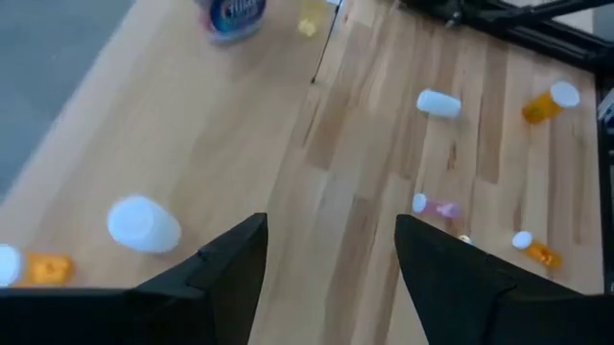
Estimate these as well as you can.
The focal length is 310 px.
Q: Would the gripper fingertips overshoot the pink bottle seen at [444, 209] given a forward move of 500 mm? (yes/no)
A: Yes.
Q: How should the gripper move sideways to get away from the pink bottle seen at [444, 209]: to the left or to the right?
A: left
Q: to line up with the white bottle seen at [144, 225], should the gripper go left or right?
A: left
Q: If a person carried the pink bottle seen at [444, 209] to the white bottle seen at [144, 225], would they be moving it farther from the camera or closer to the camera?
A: closer
